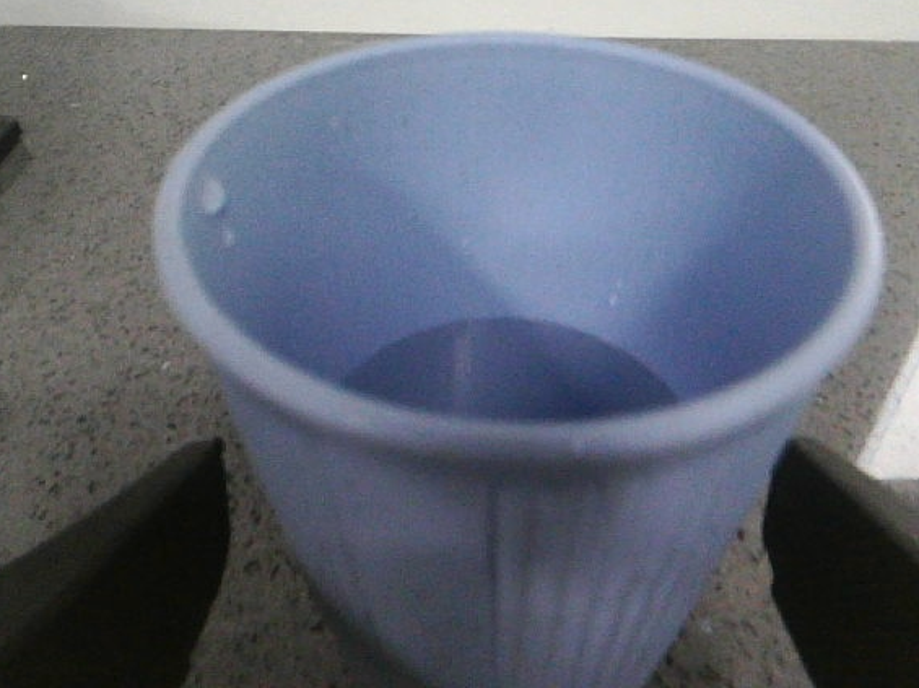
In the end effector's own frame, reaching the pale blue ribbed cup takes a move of 0.6 inches right, 1.5 inches up and 1.2 inches forward.
